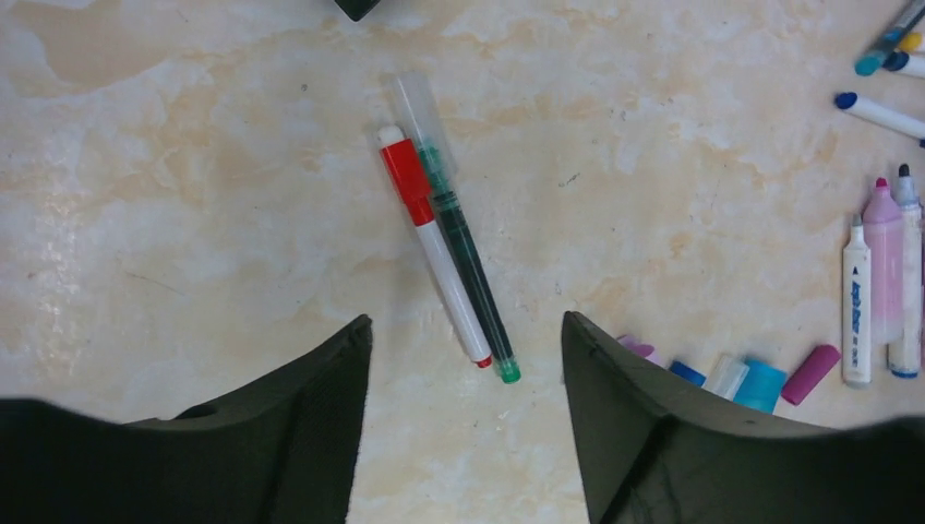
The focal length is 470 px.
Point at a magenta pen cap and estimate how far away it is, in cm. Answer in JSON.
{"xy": [824, 357], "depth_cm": 28.2}
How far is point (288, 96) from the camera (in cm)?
17.9
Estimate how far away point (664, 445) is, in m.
0.071
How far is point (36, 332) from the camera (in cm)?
16.6
